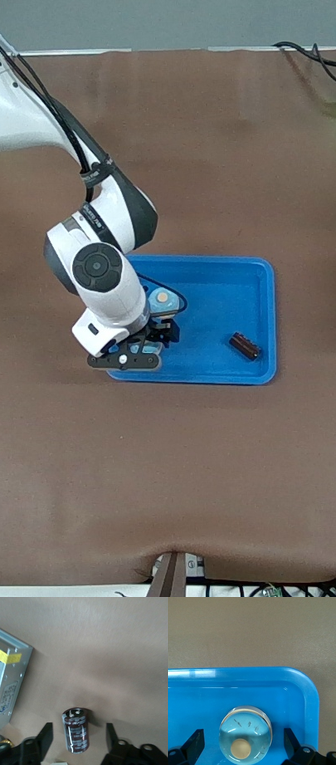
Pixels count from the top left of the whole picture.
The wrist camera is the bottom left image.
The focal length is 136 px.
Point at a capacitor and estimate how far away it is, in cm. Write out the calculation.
Position in the image: (76, 730)
Endpoints: (74, 707), (76, 753)
Span in the image = √((76 - 74)² + (753 - 707)²) = 46 px
Real span ≈ 5.3 cm
Distance = focal length · real span / span in the image = 136 · 5.3 / 46 = 15.7 cm
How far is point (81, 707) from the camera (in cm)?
17.1
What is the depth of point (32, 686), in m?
0.180
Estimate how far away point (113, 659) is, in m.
0.146
